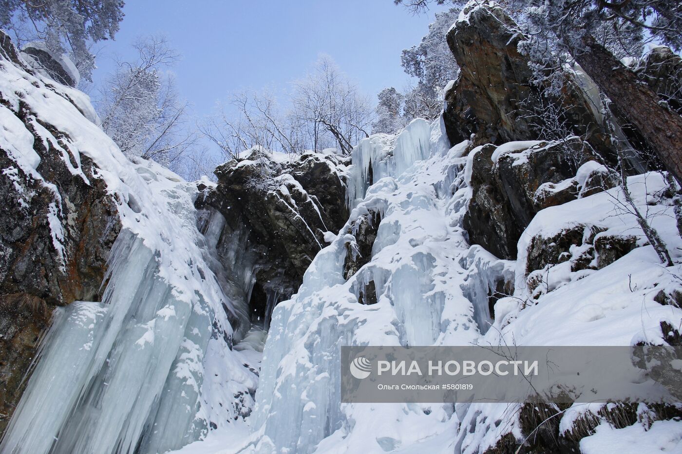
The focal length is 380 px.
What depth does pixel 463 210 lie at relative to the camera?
859 cm

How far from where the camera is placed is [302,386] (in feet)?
23.2

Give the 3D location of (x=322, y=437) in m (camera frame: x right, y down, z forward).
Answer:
(-0.31, 3.53, 6.34)

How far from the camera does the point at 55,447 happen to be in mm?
7016

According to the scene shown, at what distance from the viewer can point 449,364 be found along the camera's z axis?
19.6 feet

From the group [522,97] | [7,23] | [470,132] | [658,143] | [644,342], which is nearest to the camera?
[644,342]

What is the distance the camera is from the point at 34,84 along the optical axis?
8.98 m

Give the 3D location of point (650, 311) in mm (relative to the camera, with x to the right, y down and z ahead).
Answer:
(2177, 596, 2656)

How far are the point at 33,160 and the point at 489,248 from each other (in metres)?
9.25

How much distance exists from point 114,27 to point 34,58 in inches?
142

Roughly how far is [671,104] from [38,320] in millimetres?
12818

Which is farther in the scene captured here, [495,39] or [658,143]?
[495,39]

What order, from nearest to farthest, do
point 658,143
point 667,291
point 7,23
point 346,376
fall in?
point 667,291 → point 658,143 → point 346,376 → point 7,23

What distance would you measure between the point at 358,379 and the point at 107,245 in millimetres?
5783

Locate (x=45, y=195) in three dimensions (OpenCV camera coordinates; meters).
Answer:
(-5.85, -0.62, 7.48)

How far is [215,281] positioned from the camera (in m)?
12.1

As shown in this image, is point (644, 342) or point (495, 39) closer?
point (644, 342)

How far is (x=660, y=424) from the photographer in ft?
7.11

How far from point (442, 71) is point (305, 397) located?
17758mm

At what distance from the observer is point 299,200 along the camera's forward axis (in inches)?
498

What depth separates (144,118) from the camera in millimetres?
16844

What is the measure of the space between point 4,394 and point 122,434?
2.13m

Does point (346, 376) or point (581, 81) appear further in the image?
point (581, 81)
